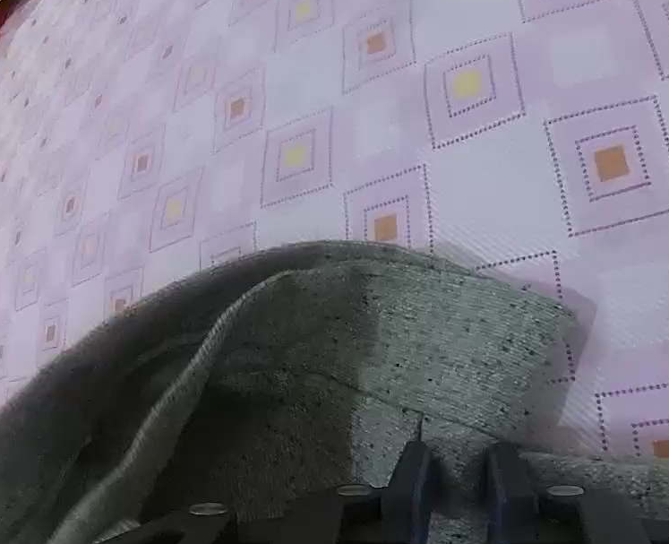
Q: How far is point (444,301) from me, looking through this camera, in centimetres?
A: Around 15.7 centimetres.
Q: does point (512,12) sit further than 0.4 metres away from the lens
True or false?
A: False.
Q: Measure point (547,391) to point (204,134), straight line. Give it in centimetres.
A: That's roughly 21.2 centimetres.
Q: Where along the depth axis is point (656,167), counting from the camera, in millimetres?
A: I'd say 159 millimetres.
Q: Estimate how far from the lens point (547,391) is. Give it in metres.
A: 0.151 metres.
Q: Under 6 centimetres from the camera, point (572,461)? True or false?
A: False.
